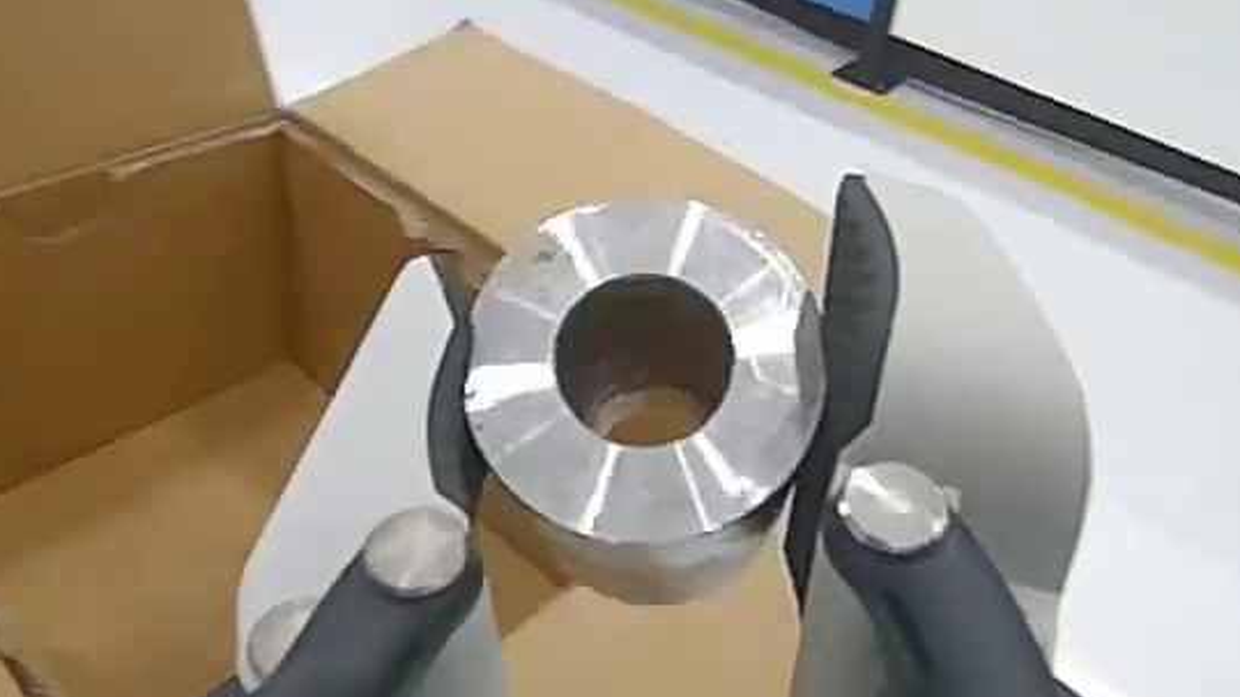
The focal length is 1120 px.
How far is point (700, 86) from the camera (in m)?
2.35
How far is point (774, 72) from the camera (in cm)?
246.6
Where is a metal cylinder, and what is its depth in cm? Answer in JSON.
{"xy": [645, 348], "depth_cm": 11.9}
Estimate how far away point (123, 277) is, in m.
0.52
